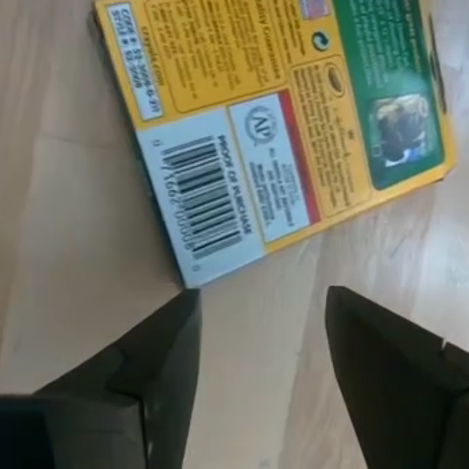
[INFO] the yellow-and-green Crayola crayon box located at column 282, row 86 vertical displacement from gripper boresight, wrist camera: 52mm up
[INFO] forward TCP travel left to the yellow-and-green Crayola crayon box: 26mm
